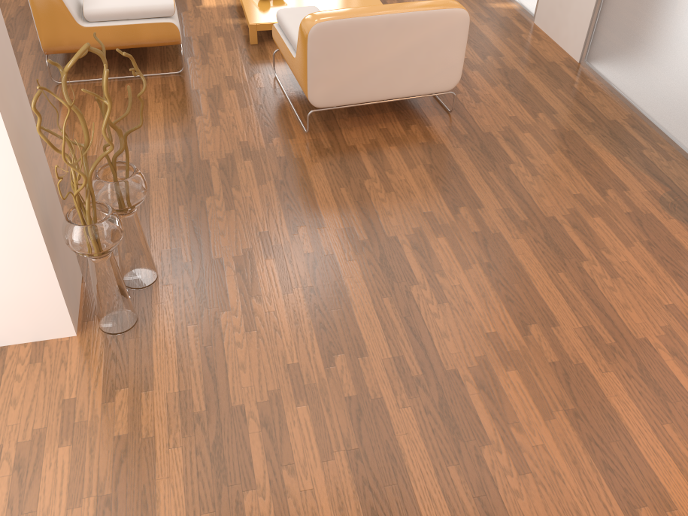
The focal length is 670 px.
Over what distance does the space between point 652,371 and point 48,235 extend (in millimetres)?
2271

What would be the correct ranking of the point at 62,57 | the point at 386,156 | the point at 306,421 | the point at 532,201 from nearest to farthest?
1. the point at 306,421
2. the point at 532,201
3. the point at 386,156
4. the point at 62,57

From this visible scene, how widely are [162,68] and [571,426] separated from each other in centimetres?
331

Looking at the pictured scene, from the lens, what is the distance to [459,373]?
2.50 meters

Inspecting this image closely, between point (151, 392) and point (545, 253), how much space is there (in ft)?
5.92

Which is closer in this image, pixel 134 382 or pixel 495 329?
pixel 134 382

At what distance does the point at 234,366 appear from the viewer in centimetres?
249

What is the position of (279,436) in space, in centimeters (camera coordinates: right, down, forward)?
(-22, 61, 227)

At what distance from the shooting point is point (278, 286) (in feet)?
9.24

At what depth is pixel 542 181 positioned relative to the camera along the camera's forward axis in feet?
11.4

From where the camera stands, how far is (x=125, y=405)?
2344 millimetres

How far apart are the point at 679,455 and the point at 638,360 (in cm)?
41

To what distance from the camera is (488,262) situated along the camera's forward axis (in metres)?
2.98

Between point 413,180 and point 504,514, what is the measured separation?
1.81 metres

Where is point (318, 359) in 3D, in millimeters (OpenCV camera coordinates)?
(-97, 383, 2530)

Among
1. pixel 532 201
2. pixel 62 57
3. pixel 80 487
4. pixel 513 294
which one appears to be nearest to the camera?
pixel 80 487

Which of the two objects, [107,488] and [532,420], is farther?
[532,420]

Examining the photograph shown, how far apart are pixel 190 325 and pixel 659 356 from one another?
1832 millimetres

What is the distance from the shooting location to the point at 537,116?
3975mm

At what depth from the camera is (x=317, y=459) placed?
2.21 metres

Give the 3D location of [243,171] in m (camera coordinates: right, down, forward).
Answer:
(-0.52, -0.45, 3.45)

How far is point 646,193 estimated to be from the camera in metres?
3.41

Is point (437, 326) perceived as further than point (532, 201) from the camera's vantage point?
No
